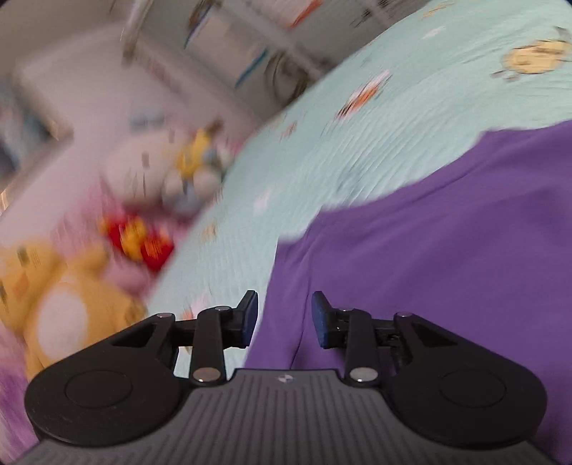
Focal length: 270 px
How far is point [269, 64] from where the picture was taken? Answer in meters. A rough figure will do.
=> approximately 1.76 m
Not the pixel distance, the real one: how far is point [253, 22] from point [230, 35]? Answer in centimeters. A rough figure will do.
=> approximately 22 cm
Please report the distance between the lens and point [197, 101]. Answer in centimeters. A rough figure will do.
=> approximately 184 cm
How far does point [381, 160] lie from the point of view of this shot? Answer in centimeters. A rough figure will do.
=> approximately 25 cm
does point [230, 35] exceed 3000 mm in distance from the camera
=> no
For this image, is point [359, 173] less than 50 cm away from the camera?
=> yes
